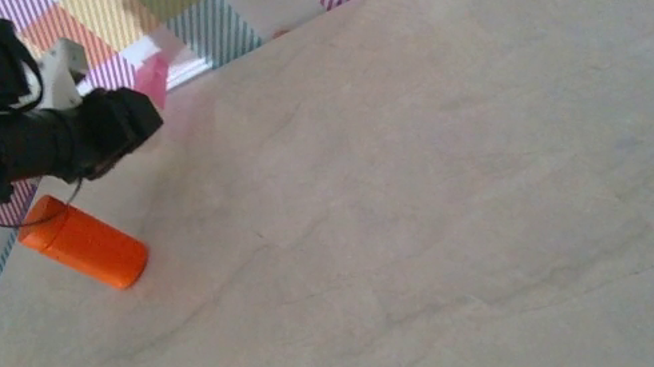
(1) camera fixed. does the orange vial move left or right to get centred horizontally?
Solution: right
(2) Is the orange vial under 34 millimetres across?
Solution: no
